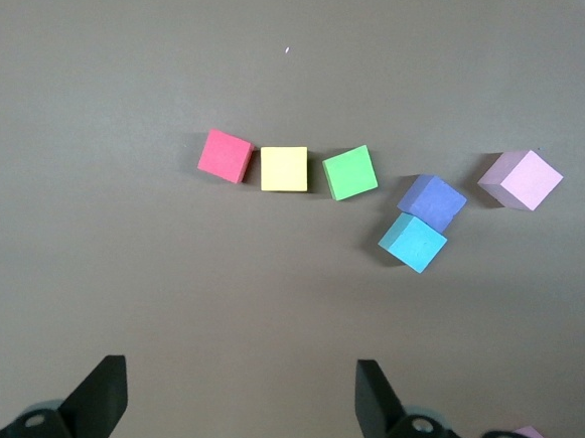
Query: A bar sliding in from the left side of the image would reach which one last, the pink block located at (226, 156) or the green block located at (350, 176)?
[A] the pink block [B] the green block
Result: [B]
Query: From the camera's view, is it untrue that the green block located at (350, 176) is not to the right of the pink block located at (226, 156)?
[A] no [B] yes
Result: [B]
